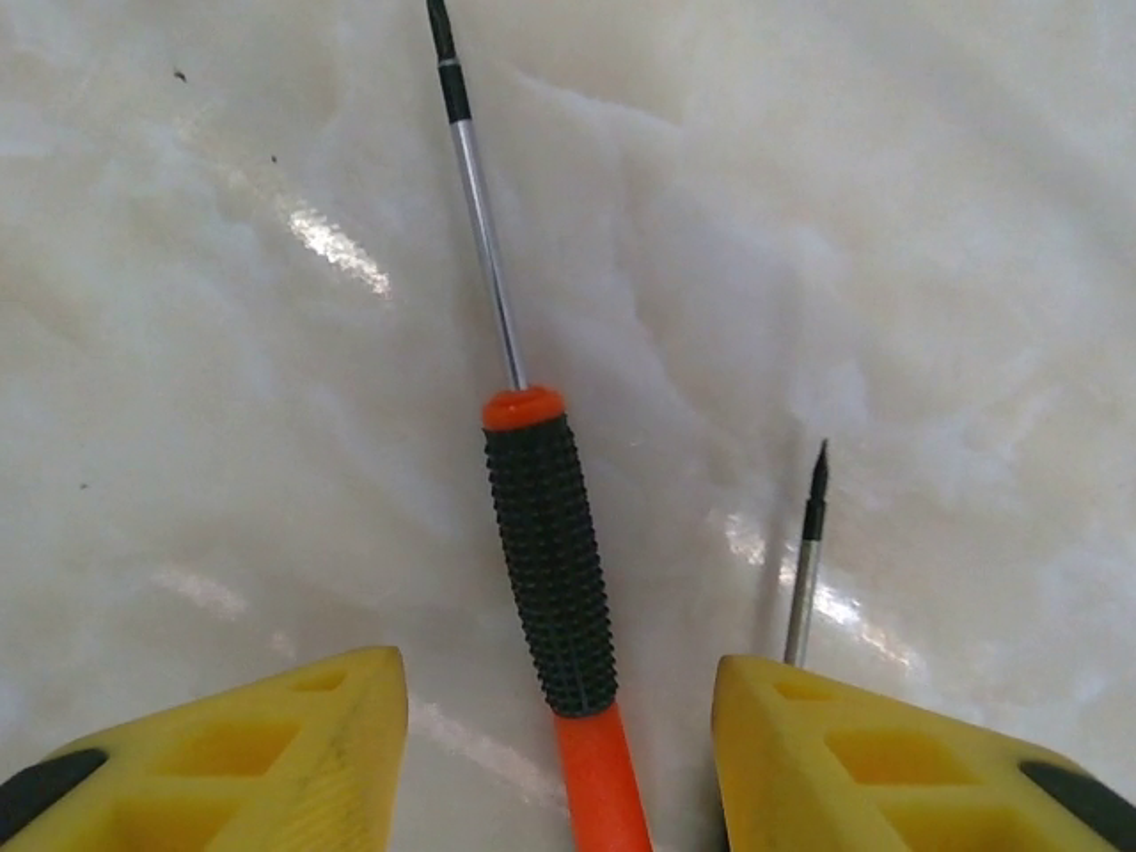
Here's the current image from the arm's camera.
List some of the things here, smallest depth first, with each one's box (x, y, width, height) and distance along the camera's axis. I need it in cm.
screwdriver: [428, 0, 223, 852]; 9.5 cm
screwdriver: [783, 440, 46, 227]; 11.2 cm

